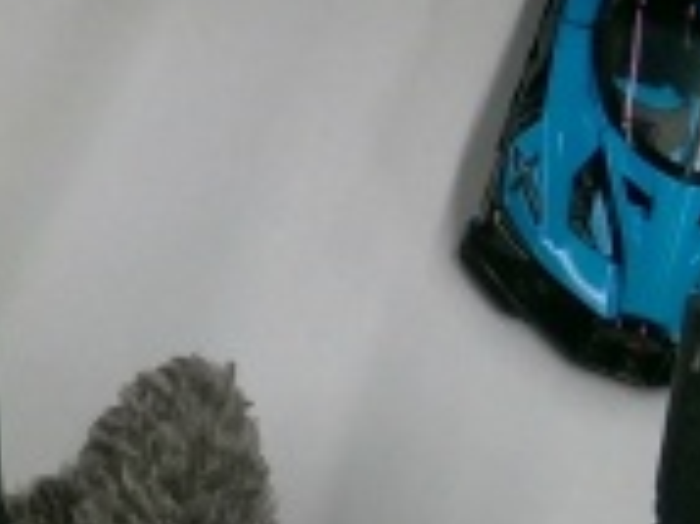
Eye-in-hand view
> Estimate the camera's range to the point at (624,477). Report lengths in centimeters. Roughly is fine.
roughly 19cm
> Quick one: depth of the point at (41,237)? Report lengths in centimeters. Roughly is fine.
roughly 20cm
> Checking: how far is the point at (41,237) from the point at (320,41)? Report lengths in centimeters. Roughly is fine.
roughly 8cm
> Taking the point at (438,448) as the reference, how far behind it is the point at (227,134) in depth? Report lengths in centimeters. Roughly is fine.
roughly 3cm
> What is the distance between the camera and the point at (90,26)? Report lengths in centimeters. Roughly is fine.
roughly 23cm
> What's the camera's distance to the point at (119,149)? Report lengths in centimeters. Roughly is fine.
roughly 22cm
